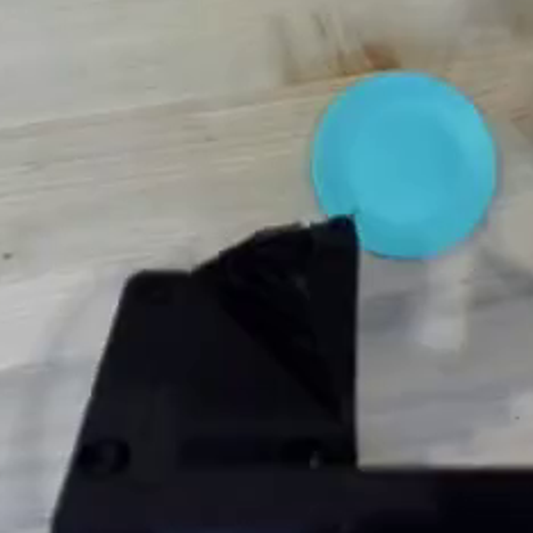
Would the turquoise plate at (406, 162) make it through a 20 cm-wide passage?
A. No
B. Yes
B
